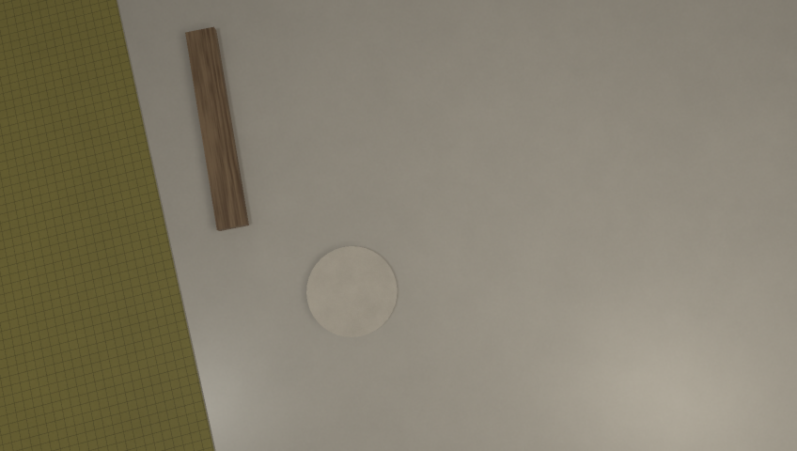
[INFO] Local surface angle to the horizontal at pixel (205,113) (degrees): 0
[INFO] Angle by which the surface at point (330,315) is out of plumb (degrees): 90
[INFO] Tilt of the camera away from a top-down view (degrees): 8
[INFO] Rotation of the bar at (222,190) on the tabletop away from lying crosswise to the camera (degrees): 79
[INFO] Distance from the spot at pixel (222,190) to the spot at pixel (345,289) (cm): 16.5
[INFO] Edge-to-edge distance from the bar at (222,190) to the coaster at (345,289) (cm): 8.2
